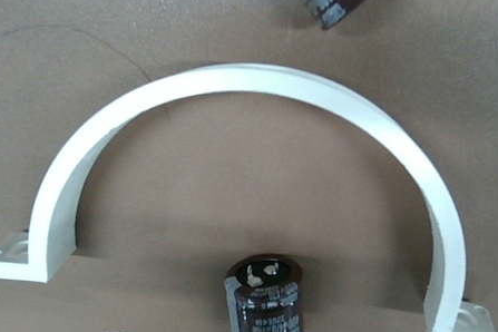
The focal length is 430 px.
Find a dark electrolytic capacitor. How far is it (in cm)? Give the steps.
Position in the image: (267, 331)
Edges: (230, 324), (302, 320)
Size in pixels = sqrt((302 - 230)^2 + (324 - 320)^2) = 72 px
Physical size: about 2.7 cm
Depth = focal length * physical size / size in pixels = 430 * 2.7 / 72 = 16.1 cm
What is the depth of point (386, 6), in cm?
14.4
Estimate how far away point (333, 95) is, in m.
0.132
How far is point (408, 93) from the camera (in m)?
0.154
